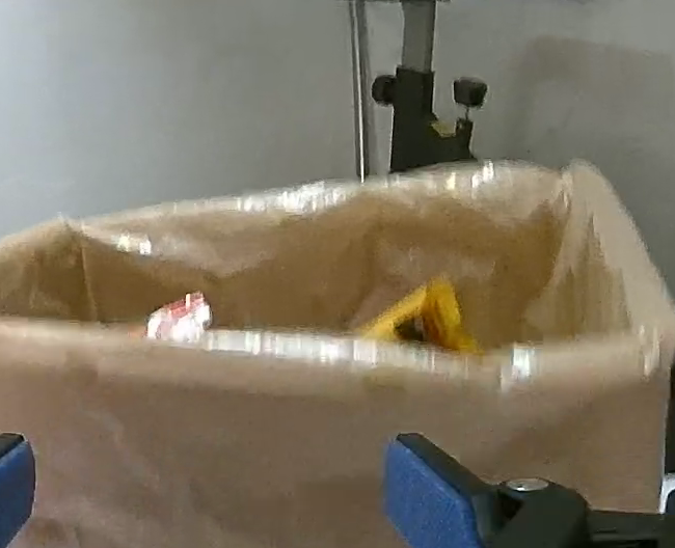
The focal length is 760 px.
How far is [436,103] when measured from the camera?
1.557m

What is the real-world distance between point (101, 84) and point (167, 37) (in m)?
0.175

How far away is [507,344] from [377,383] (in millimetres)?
202

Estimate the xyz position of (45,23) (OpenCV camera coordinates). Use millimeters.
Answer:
(-504, -444, 1235)

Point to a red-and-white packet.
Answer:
(180, 319)

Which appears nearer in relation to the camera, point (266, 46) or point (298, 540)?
point (298, 540)

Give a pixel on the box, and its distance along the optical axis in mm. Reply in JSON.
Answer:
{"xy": [263, 430], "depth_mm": 196}

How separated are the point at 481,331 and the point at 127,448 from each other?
0.212 meters

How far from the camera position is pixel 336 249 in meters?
0.391

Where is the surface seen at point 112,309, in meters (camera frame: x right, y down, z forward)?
(-0.129, 0.021, 0.430)

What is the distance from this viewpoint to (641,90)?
4.087ft

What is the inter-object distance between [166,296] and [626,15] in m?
1.110

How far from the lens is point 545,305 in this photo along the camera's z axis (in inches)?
13.80

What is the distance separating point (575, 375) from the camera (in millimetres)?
177

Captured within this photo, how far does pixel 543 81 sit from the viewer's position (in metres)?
1.413

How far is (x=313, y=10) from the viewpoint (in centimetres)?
166.4

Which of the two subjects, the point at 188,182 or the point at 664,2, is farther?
the point at 188,182

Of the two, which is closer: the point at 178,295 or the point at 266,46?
the point at 178,295

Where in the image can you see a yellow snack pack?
[425,322]

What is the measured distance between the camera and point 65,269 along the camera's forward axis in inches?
16.49
